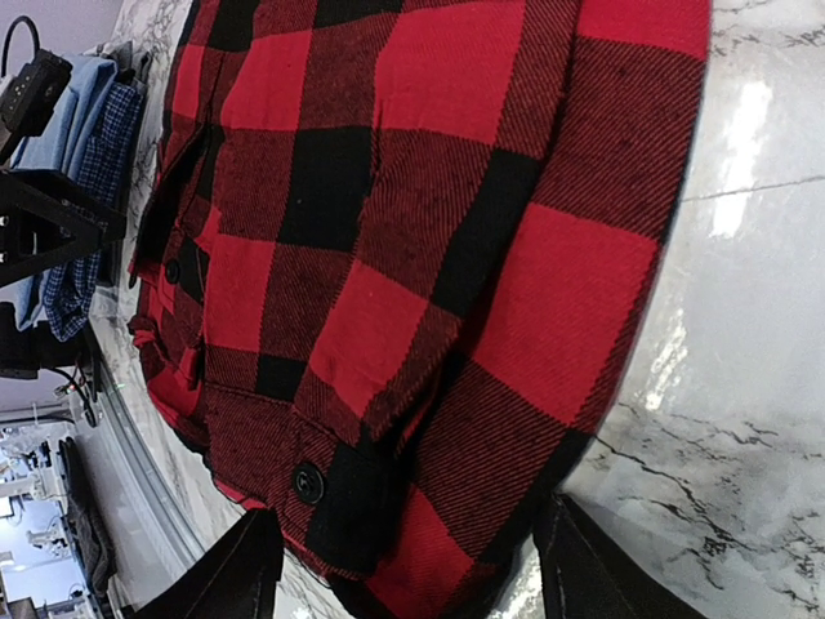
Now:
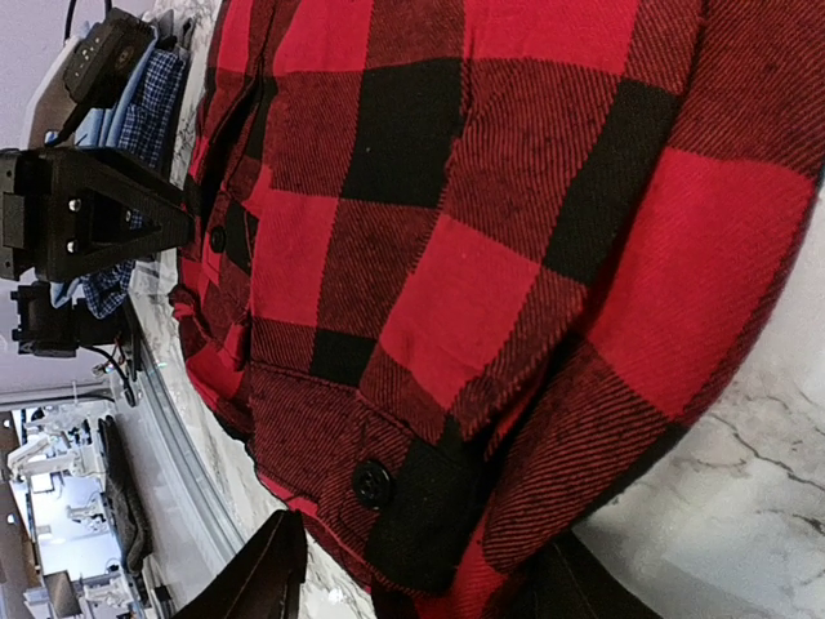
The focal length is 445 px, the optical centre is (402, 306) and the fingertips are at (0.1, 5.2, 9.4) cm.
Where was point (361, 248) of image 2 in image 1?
[294, 285]
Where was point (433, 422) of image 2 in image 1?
[352, 428]
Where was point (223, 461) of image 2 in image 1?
[182, 474]
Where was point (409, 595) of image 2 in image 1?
[343, 575]
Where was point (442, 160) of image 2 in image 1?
[356, 214]
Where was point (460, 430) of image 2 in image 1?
[371, 433]
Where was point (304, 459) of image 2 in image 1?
[253, 465]
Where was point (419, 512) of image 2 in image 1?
[346, 504]
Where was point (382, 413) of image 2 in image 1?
[313, 423]
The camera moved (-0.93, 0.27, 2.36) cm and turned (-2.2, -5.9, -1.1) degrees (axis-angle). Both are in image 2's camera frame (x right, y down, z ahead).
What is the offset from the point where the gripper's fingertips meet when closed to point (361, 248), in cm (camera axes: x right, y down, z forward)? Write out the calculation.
In image 1: (294, 285)
Lens distortion: too large to triangulate
Depth by eye ≈ 10.9 cm
Right of the camera = (x - centre x) × depth / focal length = (361 - 402) × 10.9 / 445 = -1.0 cm
Down from the camera = (y - centre y) × depth / focal length = (248 - 306) × 10.9 / 445 = -1.4 cm
From the fingertips = (right, down, depth) - fingertips = (-1.0, -1.4, 10.9) - (0.1, 5.2, 9.4) = (-1.1, -6.6, 1.5) cm
Between the fingers? no
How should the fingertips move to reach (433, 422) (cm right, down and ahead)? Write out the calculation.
In image 1: (352, 428)
Lens distortion: too large to triangulate
Depth by eye ≈ 9.3 cm
Right of the camera = (x - centre x) × depth / focal length = (433 - 402) × 9.3 / 445 = 0.6 cm
Down from the camera = (y - centre y) × depth / focal length = (422 - 306) × 9.3 / 445 = 2.4 cm
From the fingertips = (right, down, depth) - fingertips = (0.6, 2.4, 9.3) - (0.1, 5.2, 9.4) = (0.5, -2.8, -0.1) cm
Between the fingers? no
